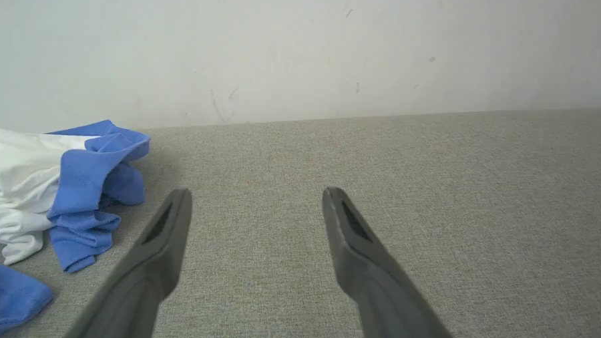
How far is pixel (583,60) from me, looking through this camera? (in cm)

The depth is 61.6 centimeters.

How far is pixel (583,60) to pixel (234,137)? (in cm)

64.3 centimeters or so.

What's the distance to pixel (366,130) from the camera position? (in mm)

Looks like 450 millimeters.

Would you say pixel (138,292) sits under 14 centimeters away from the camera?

Yes

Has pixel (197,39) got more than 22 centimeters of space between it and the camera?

Yes

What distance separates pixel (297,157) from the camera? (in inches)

Approximately 15.3 inches.

